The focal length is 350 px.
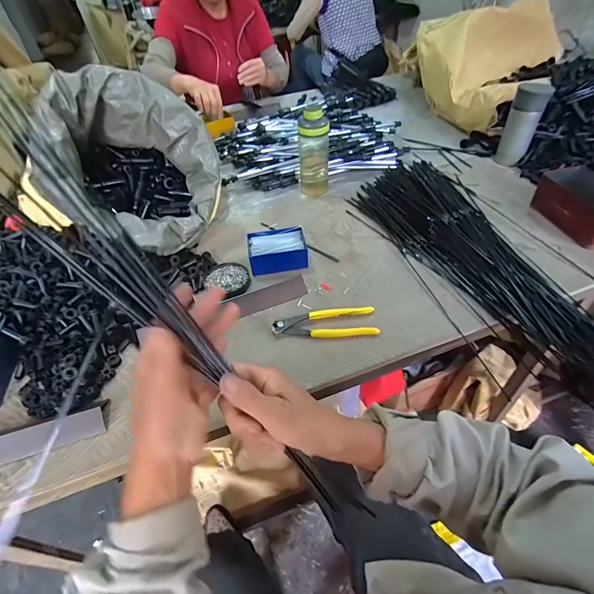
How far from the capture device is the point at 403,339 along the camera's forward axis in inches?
20.96

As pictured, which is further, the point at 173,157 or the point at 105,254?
the point at 173,157

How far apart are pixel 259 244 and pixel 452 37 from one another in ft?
4.01

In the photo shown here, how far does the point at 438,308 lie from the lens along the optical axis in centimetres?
56.5

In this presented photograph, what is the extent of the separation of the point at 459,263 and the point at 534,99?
0.56 meters

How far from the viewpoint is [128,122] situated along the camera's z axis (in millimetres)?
687

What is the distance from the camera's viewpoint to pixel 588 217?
64.1cm

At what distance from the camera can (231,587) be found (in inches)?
19.43

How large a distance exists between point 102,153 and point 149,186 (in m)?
0.15

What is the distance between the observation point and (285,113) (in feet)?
3.23

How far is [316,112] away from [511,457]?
73.6cm

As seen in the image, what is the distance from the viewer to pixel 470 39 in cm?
121.8

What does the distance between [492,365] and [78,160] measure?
1202 mm

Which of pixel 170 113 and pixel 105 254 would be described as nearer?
pixel 105 254

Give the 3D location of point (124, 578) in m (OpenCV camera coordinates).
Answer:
(-0.111, 0.181, 0.221)

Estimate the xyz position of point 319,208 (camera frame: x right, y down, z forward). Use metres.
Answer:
(0.054, -0.209, 0.816)

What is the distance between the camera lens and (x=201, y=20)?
1.36m

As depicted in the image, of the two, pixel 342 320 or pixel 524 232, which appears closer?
pixel 342 320

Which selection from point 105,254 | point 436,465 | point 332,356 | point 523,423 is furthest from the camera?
point 523,423

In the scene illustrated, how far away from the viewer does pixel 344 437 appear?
0.30 metres

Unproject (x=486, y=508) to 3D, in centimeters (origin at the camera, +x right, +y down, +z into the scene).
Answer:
(16.9, 18.9, 30.8)

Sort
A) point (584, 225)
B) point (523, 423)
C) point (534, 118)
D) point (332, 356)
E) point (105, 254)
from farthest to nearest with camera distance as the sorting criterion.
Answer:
point (523, 423) > point (534, 118) > point (584, 225) > point (105, 254) > point (332, 356)

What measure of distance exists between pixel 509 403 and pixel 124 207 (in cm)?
116.3
